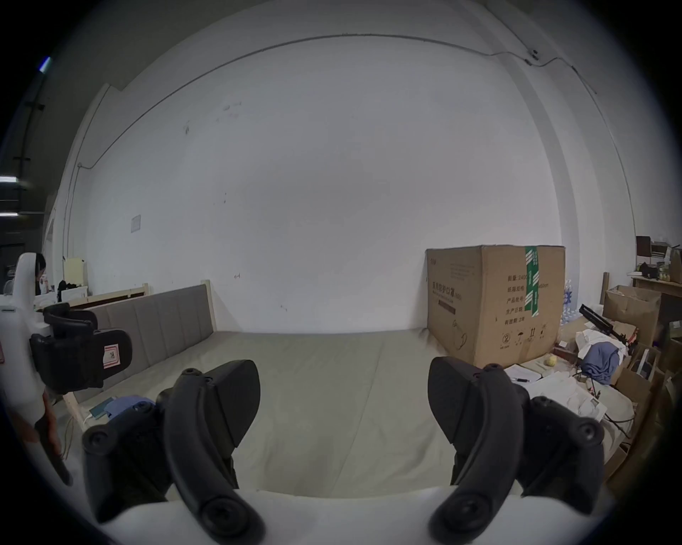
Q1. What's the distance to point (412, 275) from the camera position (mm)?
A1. Roughly 1202 mm.

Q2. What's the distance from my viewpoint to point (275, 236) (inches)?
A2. 49.2 in, roughly.

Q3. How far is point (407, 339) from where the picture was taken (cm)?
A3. Roughly 104.7 cm.

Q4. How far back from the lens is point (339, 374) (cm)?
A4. It's roughly 75.0 cm from the lens.

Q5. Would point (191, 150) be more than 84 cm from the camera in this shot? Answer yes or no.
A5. yes

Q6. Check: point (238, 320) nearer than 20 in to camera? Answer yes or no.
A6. no

